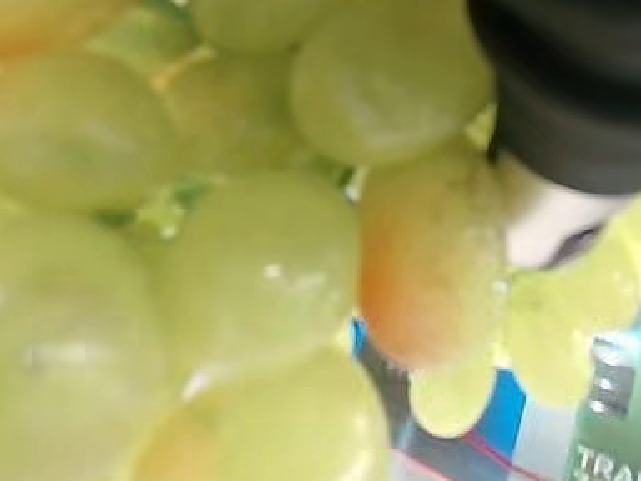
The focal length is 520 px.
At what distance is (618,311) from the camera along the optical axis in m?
0.13

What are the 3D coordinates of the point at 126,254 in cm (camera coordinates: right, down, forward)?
(-2.5, 0.2, 7.0)

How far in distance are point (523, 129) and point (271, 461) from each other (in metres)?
0.06

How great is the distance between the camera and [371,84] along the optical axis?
0.226ft

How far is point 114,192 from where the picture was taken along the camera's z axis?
0.07 meters

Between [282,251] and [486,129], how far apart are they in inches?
1.59

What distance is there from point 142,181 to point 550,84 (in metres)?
0.05

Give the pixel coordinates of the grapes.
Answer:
[121, 216]

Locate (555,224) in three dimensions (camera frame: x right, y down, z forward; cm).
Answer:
(3.7, -0.2, 7.9)

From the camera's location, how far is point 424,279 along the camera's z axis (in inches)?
2.94

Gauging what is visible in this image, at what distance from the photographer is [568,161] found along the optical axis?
6.8 cm

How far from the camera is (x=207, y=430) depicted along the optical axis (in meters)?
0.08

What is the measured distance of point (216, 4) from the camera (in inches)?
3.01

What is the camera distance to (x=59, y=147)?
68 millimetres
